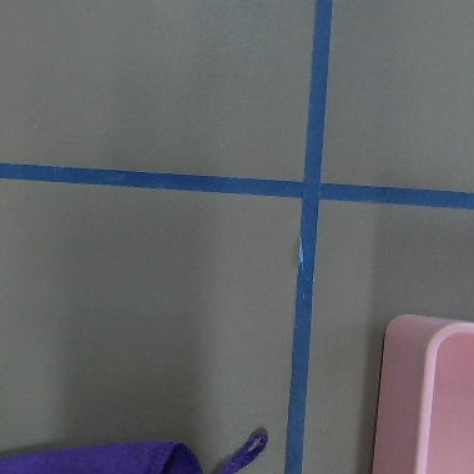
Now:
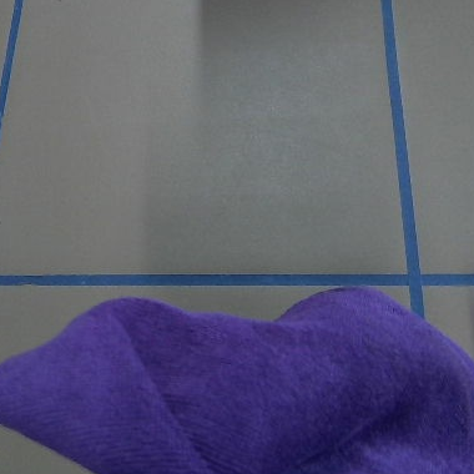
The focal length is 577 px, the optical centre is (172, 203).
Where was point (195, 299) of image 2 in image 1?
[17, 199]
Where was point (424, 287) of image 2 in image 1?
[322, 201]
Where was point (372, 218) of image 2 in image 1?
[267, 100]
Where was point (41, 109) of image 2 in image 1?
out of view
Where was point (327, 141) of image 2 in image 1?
out of view
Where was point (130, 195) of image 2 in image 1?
out of view
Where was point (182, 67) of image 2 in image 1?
out of view
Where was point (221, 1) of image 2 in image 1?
out of view
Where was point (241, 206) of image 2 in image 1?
[89, 69]
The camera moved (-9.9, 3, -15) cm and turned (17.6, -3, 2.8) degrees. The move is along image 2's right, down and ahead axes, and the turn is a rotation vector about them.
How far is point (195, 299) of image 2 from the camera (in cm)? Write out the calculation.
Same point in image 1: (17, 199)
Lens distortion: small
Corrected for the turn = (17, 199) rotated by (-17.6, 3, -2.8) degrees = (47, 388)
Parallax in x = 47 − 195 = -148 px
Pixels from centre = 47 − 172 = -125 px
Depth = (focal length × move right − pixels from centre × move ahead) ÷ parallax = (577 × (-9.9) − (-125) × (-15)) ÷ (-148) = (-5712.3 − 1875) ÷ (-148) = -7587.3 ÷ (-148) = 51.3 cm
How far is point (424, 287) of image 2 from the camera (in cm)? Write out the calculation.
Same point in image 1: (322, 201)
Lens distortion: small
Corrected for the turn = (322, 201) rotated by (-17.6, 3, -2.8) degrees = (367, 376)
Parallax in y = 376 − 287 = 89 px
Pixels from centre = 376 − 203 = 173 px
Depth = (focal length × move down − pixels from centre × move ahead) ÷ parallax = (577 × 3 − 173 × (-15)) ÷ 89 = (1731 − (-2595)) ÷ 89 = 4326 ÷ 89 = 48.6 cm
